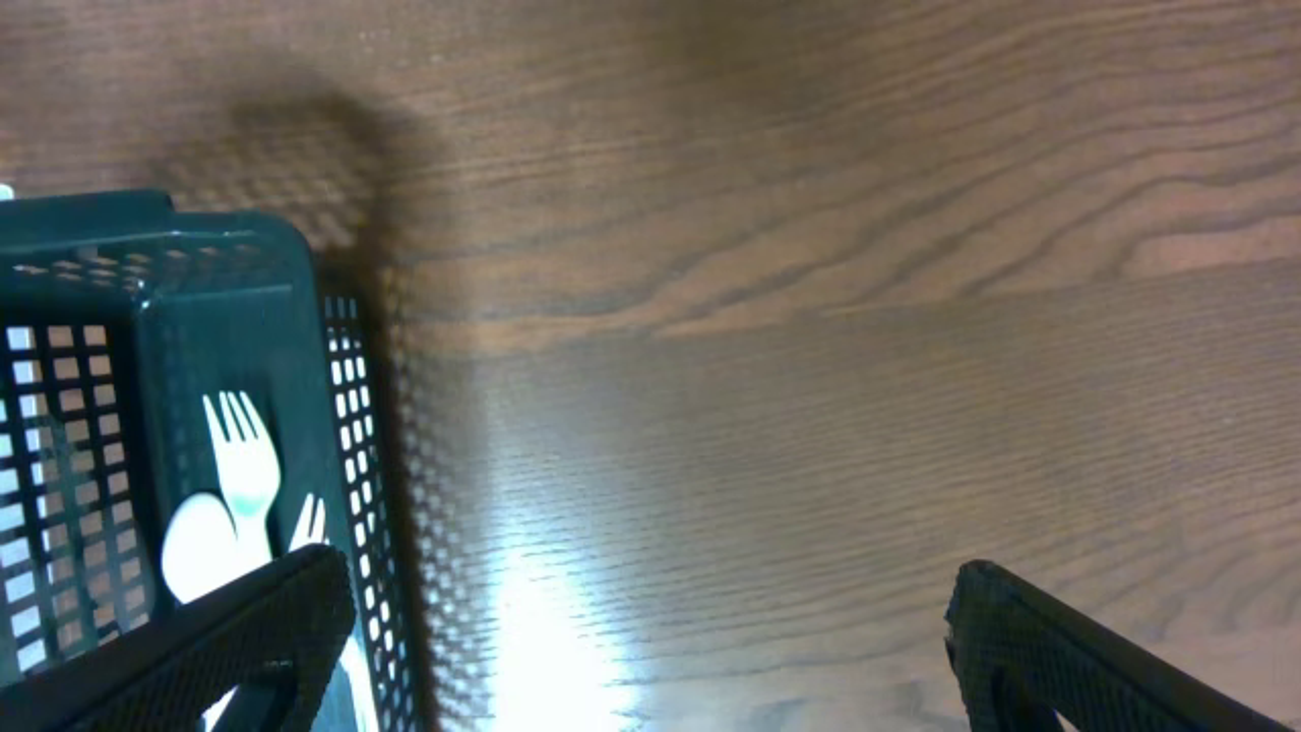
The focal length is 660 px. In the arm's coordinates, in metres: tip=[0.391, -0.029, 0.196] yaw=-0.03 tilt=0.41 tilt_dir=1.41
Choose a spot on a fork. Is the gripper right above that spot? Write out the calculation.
Fork: pixel (240, 438)
Going straight down, the gripper lands at: (620, 429)
Gap right in the image: about -0.165 m
Gap up in the image: about -0.004 m
Image right, in the arm's axes = (cos(yaw), sin(yaw)) = (cos(-0.03), sin(-0.03)) = (1.000, -0.030)
Image up, in the arm's axes = (-sin(yaw), cos(yaw)) = (0.030, 1.000)
Move = gap right * image right + gap up * image up = -0.165 * (1.000, -0.030) + (-0.004) * (0.030, 1.000) = (-0.165, 0.001) m
New position = tip + move = (0.391, -0.029) + (-0.165, 0.001) = (0.226, -0.028) m
Length of the move = sqrt((-0.165)^2 + 0.001^2) = 0.165 m
Lined up (within 0.02 m)? 0.165 >= 0.02, so no
